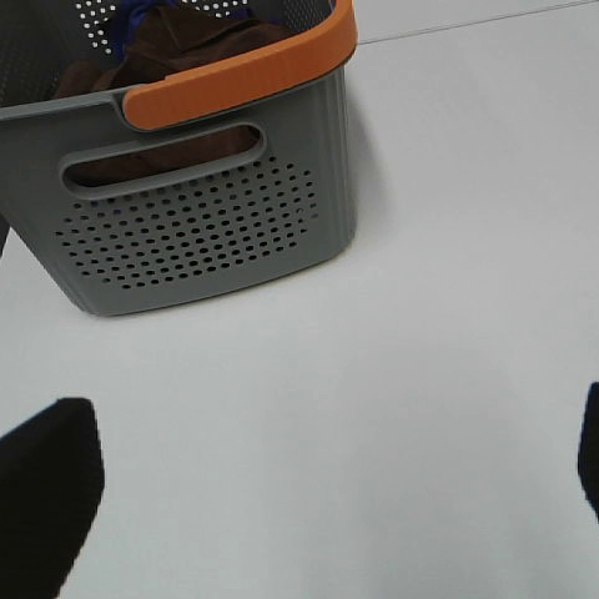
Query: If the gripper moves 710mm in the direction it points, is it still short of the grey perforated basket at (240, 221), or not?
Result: no
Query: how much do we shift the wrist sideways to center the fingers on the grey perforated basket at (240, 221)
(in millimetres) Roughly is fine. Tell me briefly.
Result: Just about 61mm to the left.
